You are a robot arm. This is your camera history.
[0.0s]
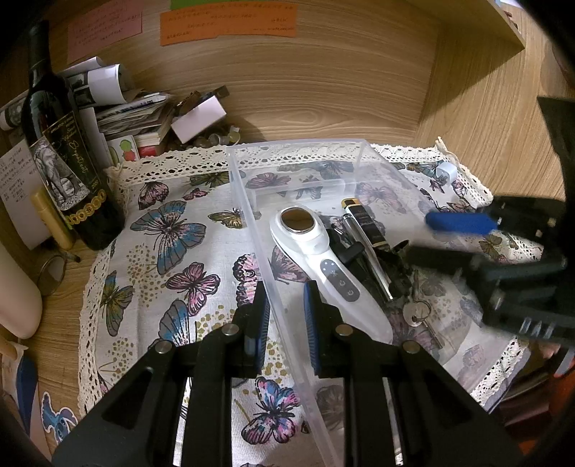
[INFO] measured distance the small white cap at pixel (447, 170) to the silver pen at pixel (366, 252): 28.2 centimeters.
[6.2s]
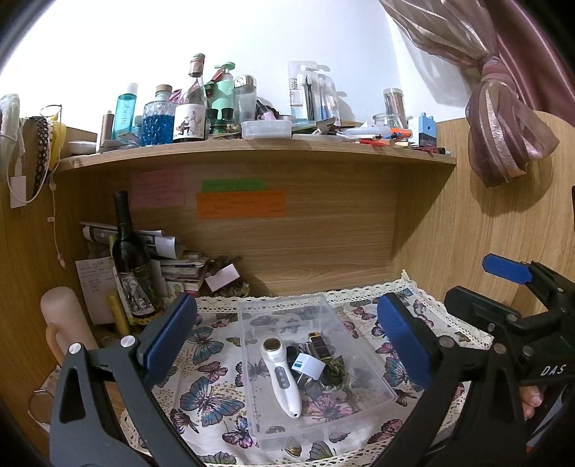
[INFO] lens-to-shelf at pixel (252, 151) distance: 29.0 centimeters.
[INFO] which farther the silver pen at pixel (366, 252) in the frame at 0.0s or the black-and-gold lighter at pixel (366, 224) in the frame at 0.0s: The black-and-gold lighter.
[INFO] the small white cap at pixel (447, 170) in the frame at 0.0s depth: 31.7 centimeters.
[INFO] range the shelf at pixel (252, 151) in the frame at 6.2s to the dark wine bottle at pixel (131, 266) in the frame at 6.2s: 27.4 centimeters.
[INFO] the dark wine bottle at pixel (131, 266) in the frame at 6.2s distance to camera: 30.2 centimeters.
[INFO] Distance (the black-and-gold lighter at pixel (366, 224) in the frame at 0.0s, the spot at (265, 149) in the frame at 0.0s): 13.3 centimeters.
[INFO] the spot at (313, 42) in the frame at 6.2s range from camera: 44.0 centimeters.
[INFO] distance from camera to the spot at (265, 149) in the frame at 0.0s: 21.3 centimeters.
